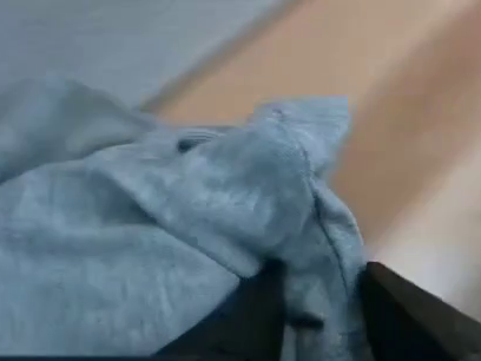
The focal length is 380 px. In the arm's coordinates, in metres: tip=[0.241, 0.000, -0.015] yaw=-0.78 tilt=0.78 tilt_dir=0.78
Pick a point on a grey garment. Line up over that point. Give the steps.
Grey garment: pixel (320, 255)
Spot straight below the gripper: (328, 282)
Gap right in the picture ≈ -0.003 m
Gap up in the picture ≈ 0.004 m
Picture right, in the arm's axes = (cos(yaw), sin(yaw)) = (cos(-0.78), sin(-0.78)) = (0.711, -0.703)
Picture up, in the arm's axes = (-sin(yaw), cos(yaw)) = (0.703, 0.711)
Move = gap right × picture right + gap up × picture up = -0.003 × (0.711, -0.703) + 0.004 × (0.703, 0.711) = (0.001, 0.005) m
New position = tip + move = (0.241, 0.000) + (0.001, 0.005) = (0.242, 0.005) m
Distance to move = √(0.001² + 0.005²) = 0.005 m
Lined up already (within 0.02 m)? 0.005 < 0.02, so yes
